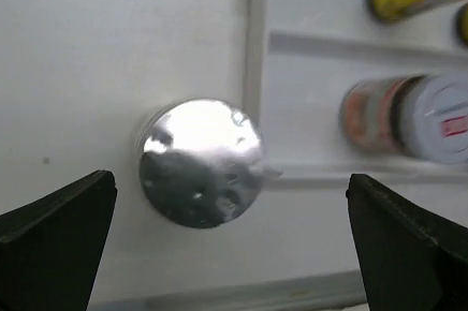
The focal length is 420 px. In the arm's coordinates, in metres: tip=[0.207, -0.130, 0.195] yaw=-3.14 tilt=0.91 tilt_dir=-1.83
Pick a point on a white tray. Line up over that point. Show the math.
White tray: at (315, 44)
Spot straight below the gripper: (207, 172)
Error right in the picture: about 0.120 m
Error up in the picture: about 0.088 m
Picture right, in the arm's axes = (cos(yaw), sin(yaw)) = (cos(-3.14), sin(-3.14)) = (-1.000, -0.002)
Picture up, in the arm's axes = (-sin(yaw), cos(yaw)) = (0.002, -1.000)
Move = error right * picture right + error up * picture up = 0.120 * (-1.000, -0.002) + 0.088 * (0.002, -1.000) = (-0.120, -0.088) m
New position = tip + move = (0.207, -0.130) + (-0.120, -0.088) = (0.087, -0.218) m
Distance to move = sqrt((-0.120)^2 + (-0.088)^2) = 0.149 m
Lined up to begin with (within 0.02 m)? 0.149 >= 0.02, so no
